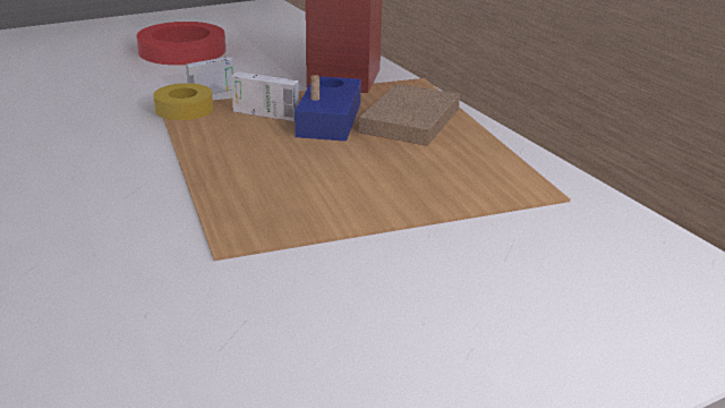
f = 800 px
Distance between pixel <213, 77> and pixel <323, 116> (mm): 187 mm
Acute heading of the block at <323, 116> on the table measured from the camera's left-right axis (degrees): 82°
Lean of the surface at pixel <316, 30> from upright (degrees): 0°
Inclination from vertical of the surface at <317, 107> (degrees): 89°
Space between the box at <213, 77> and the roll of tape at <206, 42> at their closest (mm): 101 mm
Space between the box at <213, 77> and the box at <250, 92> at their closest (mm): 61 mm
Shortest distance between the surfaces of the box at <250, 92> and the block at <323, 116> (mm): 7 mm
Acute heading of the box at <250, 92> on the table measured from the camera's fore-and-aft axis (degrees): 72°
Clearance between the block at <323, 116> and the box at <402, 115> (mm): 9 mm
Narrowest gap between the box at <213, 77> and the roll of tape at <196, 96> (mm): 8 mm
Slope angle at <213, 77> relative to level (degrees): 90°
